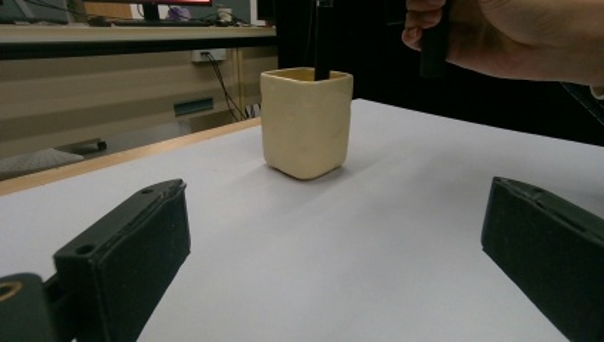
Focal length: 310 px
Report the depth value at the cup at [306, 121].
Answer: Approx. 12.2 inches.
If you measured from the camera, would point [262, 63] or the dark handle at [322, 39] be closer?
Answer: The dark handle at [322, 39].
Which is closest to the camera between point [418, 187] and point [87, 74]?
Answer: Point [418, 187].
does point [259, 297] exceed 5 inches in distance from the camera
Yes or no?
Answer: Yes.
Point [54, 133] — depth?
Answer: Approx. 46.5 inches.
What's the distance from my viewpoint to point [188, 54]?
Answer: Approx. 56.2 inches.
what depth is point [479, 305] at
Answer: Approx. 7.7 inches.
